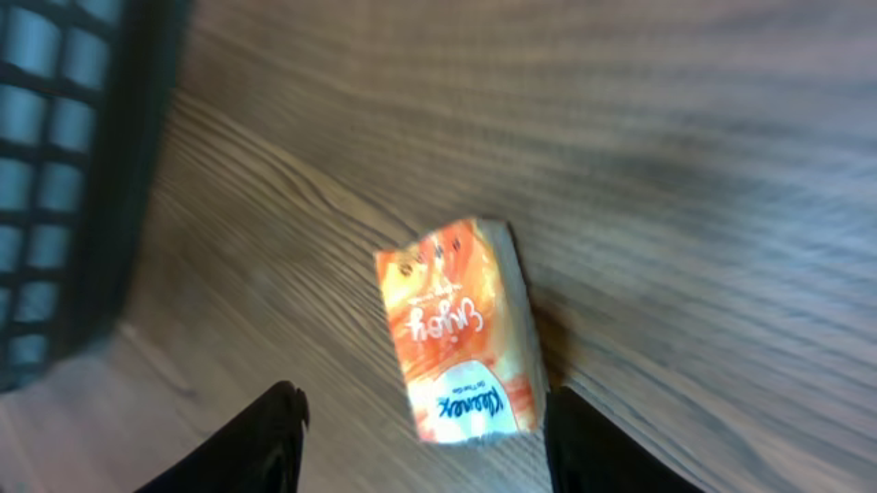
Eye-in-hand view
Question: Looking at the image, how far left or right of the fingertips is the black basket located at x=89, y=49? Round it.
Answer: Looks like 0.19m to the left.

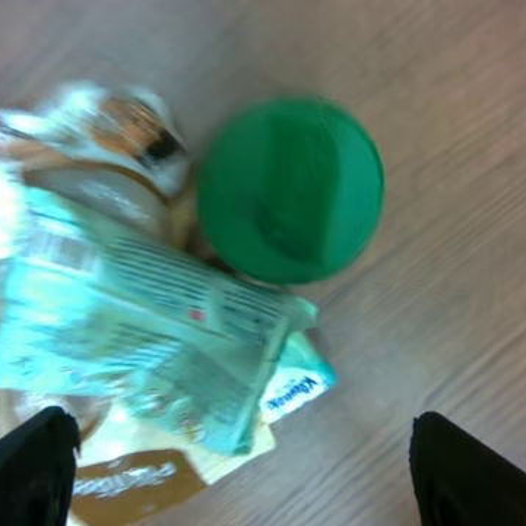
Question: Looking at the image, how far left or right of the fingertips is the green cap located at x=290, y=180? Round it.
Answer: Looks like 0.01m to the right.

